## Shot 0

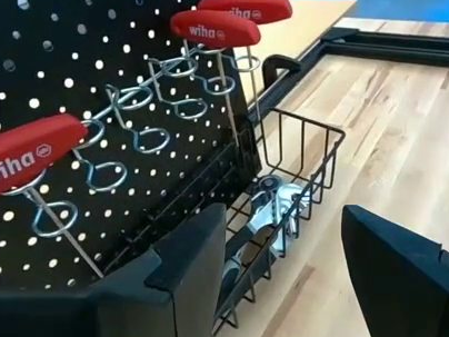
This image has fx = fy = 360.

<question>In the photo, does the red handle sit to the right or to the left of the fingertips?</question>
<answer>Left</answer>
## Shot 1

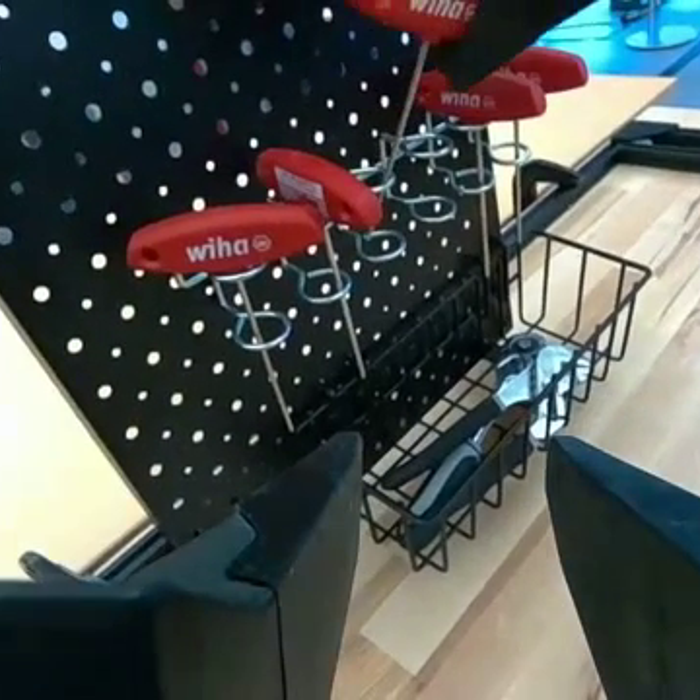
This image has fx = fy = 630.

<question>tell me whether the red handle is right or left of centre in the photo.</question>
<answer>Left</answer>
